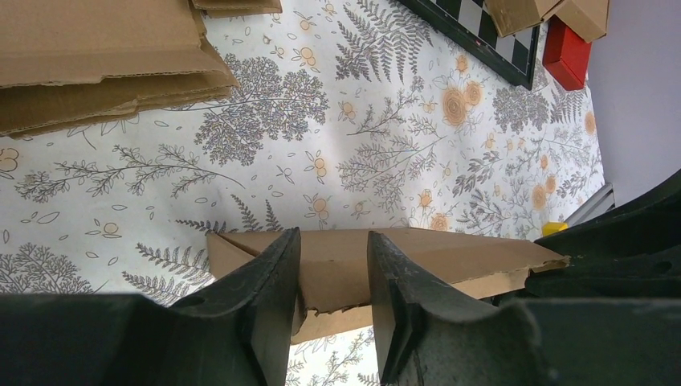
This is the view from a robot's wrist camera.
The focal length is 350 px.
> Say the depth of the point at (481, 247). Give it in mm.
233 millimetres
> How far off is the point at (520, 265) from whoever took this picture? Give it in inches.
8.4 inches
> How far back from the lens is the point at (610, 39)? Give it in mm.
574 millimetres
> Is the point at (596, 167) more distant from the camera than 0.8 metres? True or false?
false
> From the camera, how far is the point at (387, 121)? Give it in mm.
349 millimetres
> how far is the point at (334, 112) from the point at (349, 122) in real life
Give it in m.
0.018 metres
